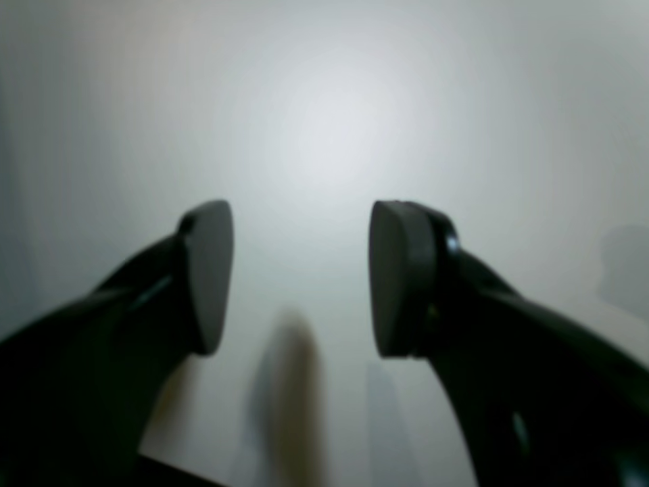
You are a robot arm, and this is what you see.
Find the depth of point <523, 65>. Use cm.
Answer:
21.7
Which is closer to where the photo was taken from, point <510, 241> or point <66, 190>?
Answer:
point <66, 190>
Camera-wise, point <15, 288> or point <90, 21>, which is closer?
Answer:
point <15, 288>
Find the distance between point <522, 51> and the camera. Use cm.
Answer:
21.8
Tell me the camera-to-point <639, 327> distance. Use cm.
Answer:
19.7
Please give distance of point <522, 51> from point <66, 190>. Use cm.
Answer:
25.6
